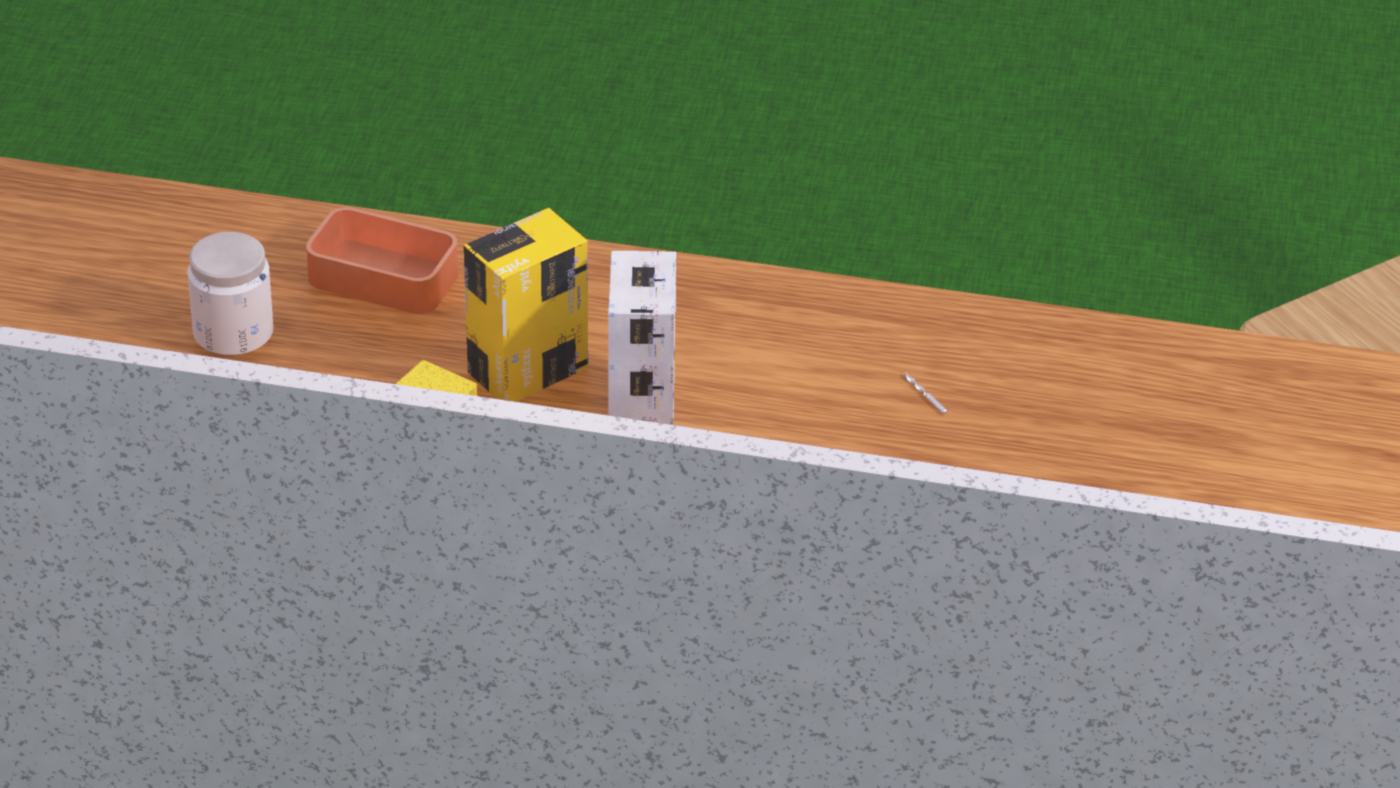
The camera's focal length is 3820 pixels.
> is the box at (526, 306) more distant from the lens than point (514, 215)
True or false?
False
> Looking at this photo, what's the depth of the jar at (230, 293)?
11.9 ft
> How far is the tray at (382, 260) from me, looking through this camera?
12.5 ft
> Compute the norm of the vector from the jar at (230, 293) to the tray at (382, 260).
0.7 ft
> farther from camera: point (202, 297) or point (129, 506)?
Point (202, 297)
> Depth of point (665, 399) from the viewer?
11.7 ft
